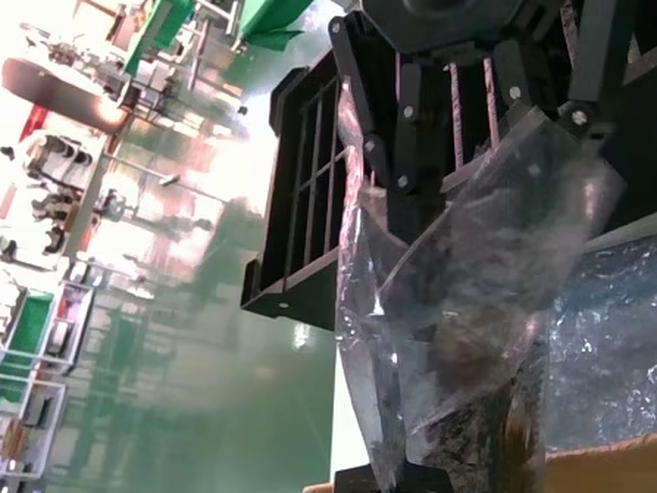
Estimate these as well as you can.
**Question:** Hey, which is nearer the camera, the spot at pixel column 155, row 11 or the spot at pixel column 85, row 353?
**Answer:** spot at pixel column 155, row 11

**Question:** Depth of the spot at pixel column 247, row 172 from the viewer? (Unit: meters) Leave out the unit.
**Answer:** 4.08

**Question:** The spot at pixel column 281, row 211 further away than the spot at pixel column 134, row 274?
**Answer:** No

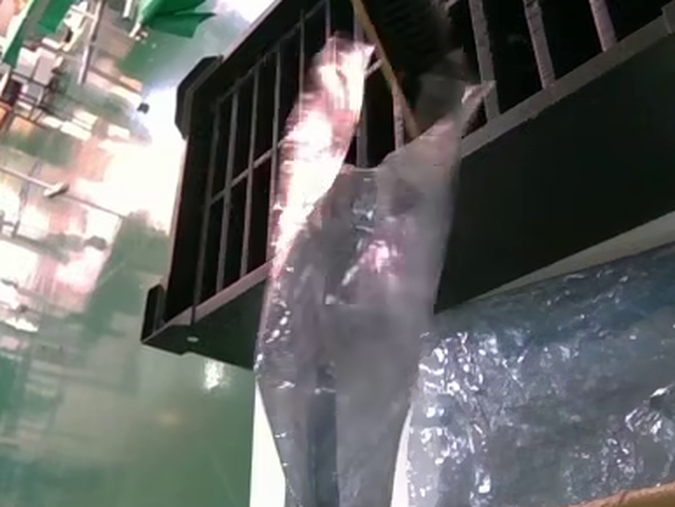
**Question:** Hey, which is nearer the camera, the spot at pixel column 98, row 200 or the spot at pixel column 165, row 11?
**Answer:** spot at pixel column 165, row 11

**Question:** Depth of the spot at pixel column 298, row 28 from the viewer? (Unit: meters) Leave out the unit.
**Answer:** 0.69

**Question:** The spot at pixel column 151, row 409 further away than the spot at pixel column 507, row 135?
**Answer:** Yes

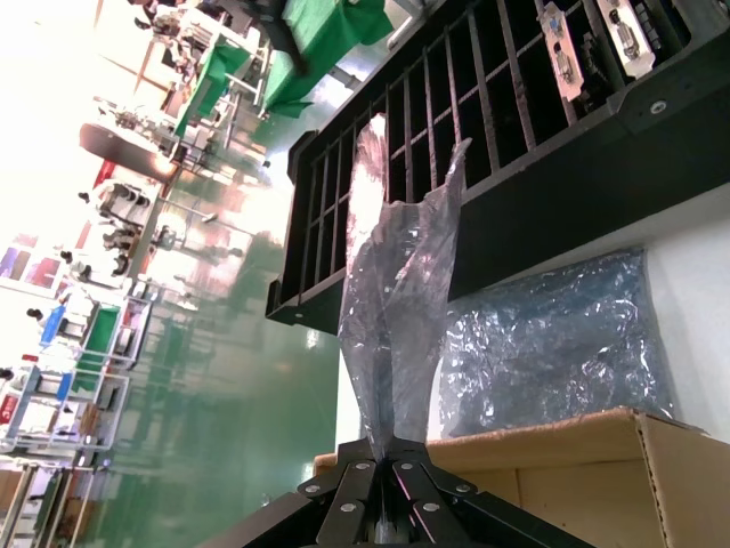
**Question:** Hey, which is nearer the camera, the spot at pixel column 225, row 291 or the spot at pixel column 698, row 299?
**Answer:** spot at pixel column 698, row 299

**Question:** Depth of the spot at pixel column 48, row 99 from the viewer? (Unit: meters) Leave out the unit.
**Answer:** 6.05

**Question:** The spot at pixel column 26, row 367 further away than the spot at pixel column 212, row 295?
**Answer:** Yes

